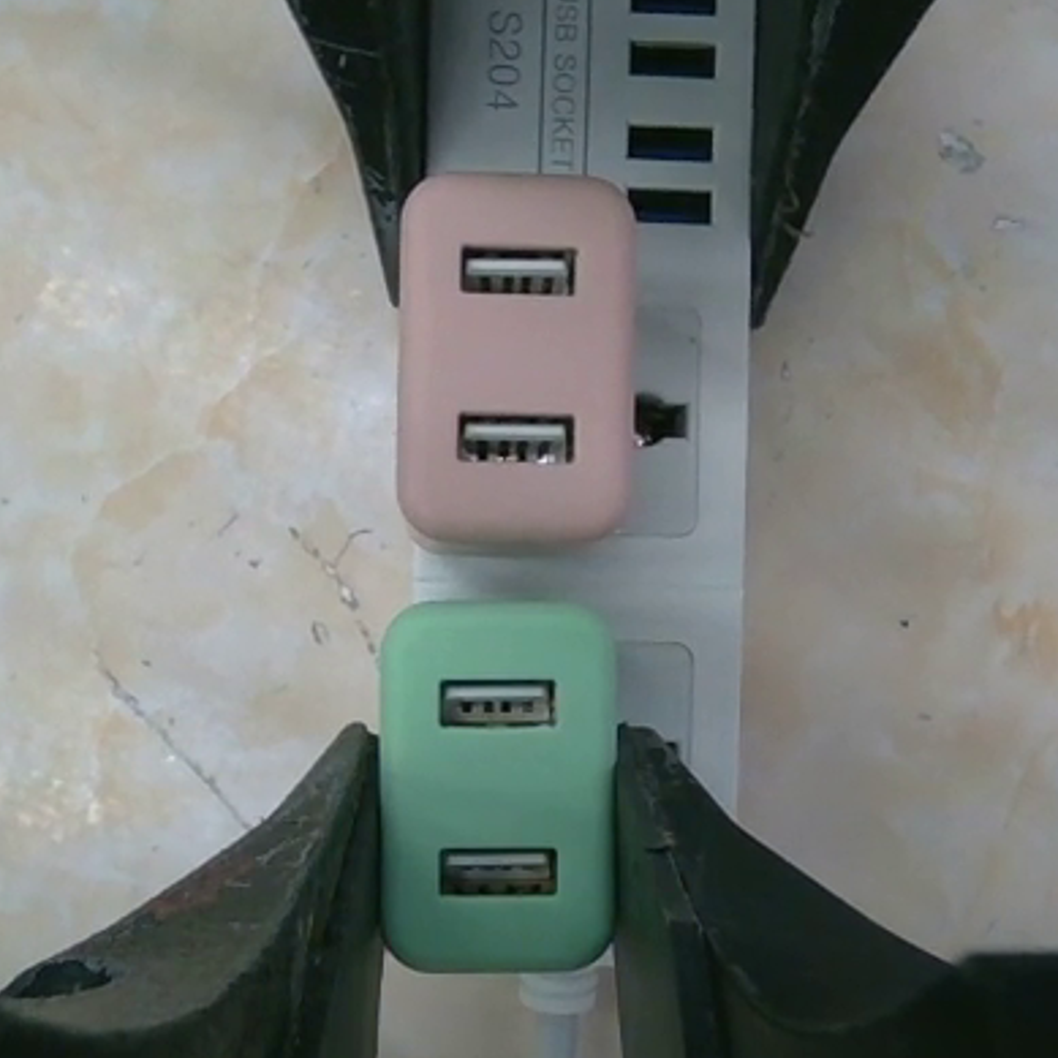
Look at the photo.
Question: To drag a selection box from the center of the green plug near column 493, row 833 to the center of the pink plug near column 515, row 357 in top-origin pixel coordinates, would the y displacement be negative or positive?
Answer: Negative.

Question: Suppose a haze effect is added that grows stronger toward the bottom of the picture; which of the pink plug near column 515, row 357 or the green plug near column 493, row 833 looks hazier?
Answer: The green plug.

